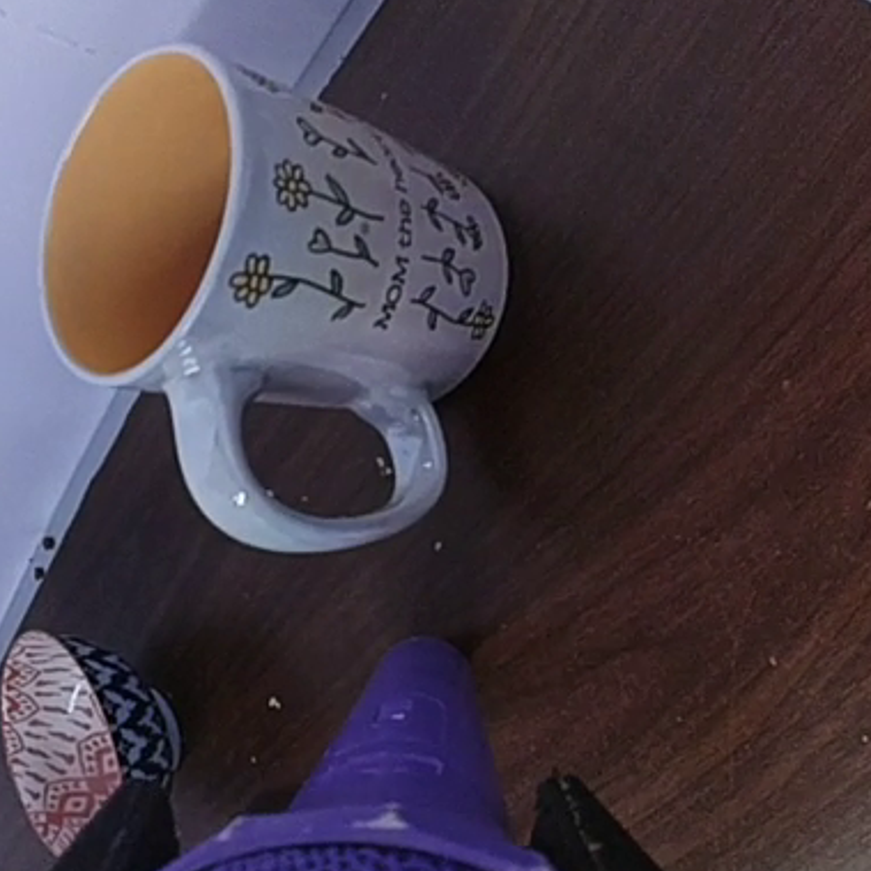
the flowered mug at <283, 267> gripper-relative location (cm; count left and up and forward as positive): (+1.4, +4.6, +10.3)
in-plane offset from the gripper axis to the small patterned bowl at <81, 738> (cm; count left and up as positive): (+13.5, -21.9)
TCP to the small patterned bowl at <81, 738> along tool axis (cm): 19.8
